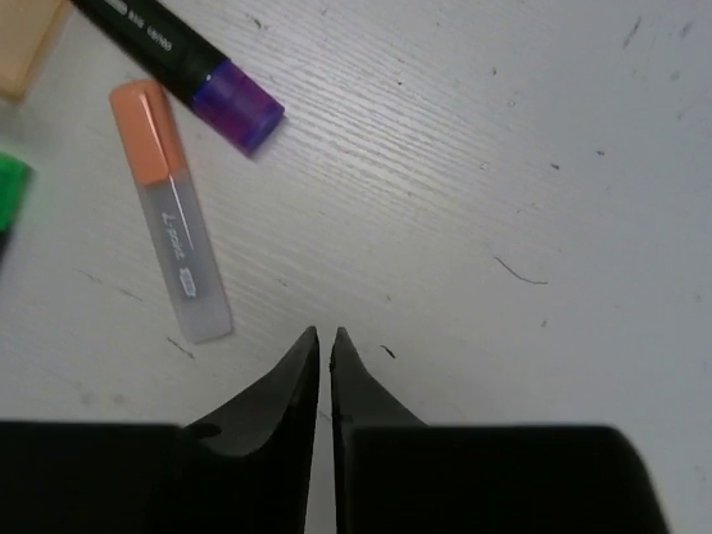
The straight-line distance between the surface at (184, 208) and the surface at (710, 272) is 249 mm.
The surface at (294, 140) and the surface at (670, 297) sit about 194 mm from each other.
The camera is separated from the surface at (103, 107) by 228 mm.
The surface at (199, 76) has a depth from the camera of 213 mm.
The vector from the surface at (103, 107) to the surface at (199, 76) has a length of 52 mm.
Measured from the camera, the surface at (148, 342) is 236 mm away.
